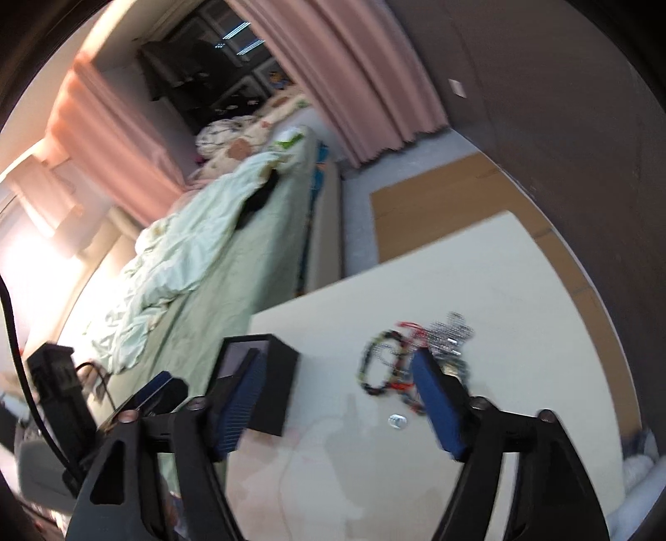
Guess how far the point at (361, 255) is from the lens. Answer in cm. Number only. 109
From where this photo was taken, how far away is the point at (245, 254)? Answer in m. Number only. 0.63
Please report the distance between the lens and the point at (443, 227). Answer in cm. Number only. 93
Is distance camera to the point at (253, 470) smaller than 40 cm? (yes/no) Yes.
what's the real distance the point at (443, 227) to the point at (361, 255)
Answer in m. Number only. 0.36
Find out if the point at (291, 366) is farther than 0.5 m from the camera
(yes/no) No.
